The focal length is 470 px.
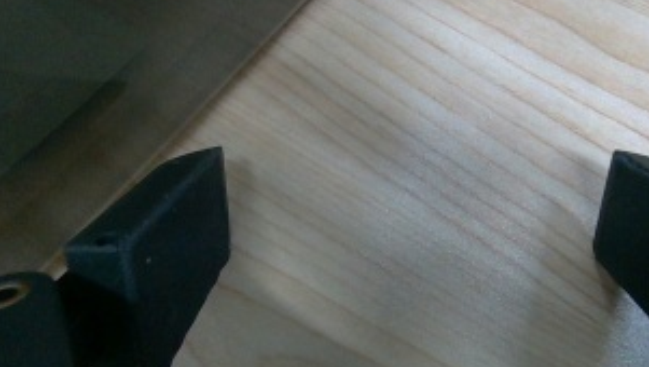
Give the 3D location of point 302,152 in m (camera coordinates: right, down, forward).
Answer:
(-0.005, -0.008, 0.113)

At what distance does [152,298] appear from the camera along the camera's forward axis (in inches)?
2.67

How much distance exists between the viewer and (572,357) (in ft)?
0.293

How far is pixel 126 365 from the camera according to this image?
0.067m

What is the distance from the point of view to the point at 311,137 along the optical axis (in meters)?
0.114

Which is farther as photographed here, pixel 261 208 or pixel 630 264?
pixel 261 208

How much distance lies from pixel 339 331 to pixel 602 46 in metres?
0.101

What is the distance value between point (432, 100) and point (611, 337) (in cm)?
6.5

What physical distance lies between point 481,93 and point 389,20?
0.034m

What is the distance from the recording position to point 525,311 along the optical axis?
0.094 metres

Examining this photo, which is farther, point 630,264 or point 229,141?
point 229,141

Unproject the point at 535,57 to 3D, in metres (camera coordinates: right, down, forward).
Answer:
(0.057, -0.034, 0.119)

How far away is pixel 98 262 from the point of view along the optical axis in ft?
0.205

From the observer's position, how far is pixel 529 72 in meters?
0.117

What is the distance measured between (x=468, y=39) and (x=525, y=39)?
0.015 meters

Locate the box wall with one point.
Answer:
(72, 35)

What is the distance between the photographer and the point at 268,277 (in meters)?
0.101
